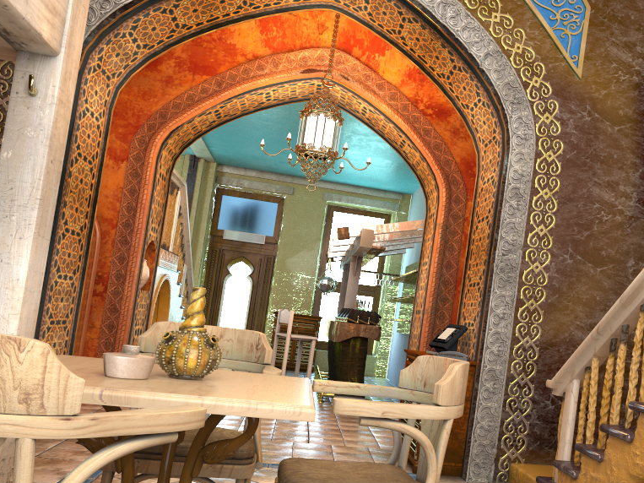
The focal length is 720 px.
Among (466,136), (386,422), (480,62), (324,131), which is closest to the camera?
(386,422)

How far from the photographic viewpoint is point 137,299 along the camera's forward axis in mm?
9594

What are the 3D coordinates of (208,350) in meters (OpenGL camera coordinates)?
(-0.39, -0.40, -2.72)

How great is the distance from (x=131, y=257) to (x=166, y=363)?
6.86 m

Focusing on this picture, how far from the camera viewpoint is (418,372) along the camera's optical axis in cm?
317

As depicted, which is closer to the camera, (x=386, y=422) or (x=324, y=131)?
(x=386, y=422)

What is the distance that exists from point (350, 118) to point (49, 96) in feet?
25.8

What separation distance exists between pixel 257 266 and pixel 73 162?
1100cm

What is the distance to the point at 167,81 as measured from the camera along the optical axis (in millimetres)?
9654

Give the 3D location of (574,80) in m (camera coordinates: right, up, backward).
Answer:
(2.30, 1.52, -6.51)

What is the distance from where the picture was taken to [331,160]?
28.9 ft

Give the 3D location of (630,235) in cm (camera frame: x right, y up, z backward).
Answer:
(286, 8, -638)

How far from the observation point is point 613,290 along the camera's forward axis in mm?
6328

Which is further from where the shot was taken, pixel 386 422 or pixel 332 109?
pixel 332 109

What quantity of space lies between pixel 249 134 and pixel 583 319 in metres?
8.97

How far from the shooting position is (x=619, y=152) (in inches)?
254

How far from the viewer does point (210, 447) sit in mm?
2654

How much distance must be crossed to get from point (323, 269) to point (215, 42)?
333 inches

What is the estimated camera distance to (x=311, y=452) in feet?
22.5

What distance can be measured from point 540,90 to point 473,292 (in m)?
1.98

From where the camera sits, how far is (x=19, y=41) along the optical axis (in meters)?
4.06

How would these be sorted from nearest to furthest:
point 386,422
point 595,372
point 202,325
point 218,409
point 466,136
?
point 218,409 < point 386,422 < point 202,325 < point 595,372 < point 466,136

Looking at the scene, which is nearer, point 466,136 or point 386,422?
point 386,422
